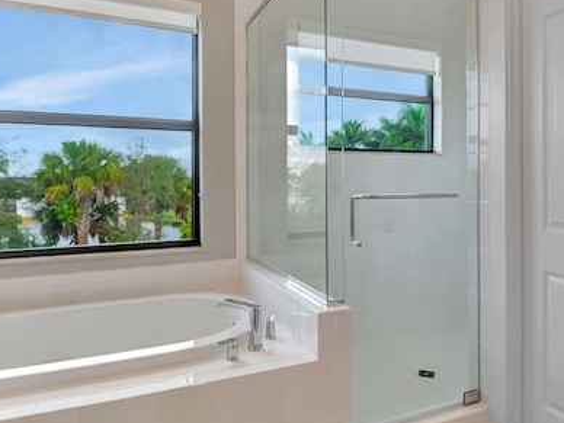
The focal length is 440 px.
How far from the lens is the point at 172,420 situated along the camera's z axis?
150cm

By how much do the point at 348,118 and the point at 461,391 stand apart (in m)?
1.41

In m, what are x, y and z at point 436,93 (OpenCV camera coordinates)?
(0.86, -0.65, 2.35)

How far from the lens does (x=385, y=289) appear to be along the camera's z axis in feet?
8.47

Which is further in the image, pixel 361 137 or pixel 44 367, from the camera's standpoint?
pixel 361 137

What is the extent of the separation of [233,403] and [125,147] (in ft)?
5.65

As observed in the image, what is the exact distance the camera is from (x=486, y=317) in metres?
1.92

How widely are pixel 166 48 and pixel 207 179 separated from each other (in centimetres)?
87

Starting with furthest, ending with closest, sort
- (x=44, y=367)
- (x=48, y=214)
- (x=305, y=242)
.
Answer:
(x=48, y=214)
(x=305, y=242)
(x=44, y=367)

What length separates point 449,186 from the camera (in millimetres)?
2193

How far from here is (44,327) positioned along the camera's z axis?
2.34 metres

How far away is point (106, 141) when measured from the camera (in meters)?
2.65

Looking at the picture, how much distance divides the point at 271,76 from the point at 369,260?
3.95 feet

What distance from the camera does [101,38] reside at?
2.60 metres

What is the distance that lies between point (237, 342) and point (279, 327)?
1.04ft

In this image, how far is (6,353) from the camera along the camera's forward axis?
2.28 meters

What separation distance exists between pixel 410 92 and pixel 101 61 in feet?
6.08

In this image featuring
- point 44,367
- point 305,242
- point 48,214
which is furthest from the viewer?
point 48,214

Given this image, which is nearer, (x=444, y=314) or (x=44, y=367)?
(x=44, y=367)

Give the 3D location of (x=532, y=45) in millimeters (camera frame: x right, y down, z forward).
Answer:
(1011, -667, 1670)

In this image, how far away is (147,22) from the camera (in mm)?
2616

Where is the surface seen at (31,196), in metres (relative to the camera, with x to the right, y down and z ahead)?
(-1.39, -0.09, 2.52)

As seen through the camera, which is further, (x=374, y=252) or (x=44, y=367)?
(x=374, y=252)
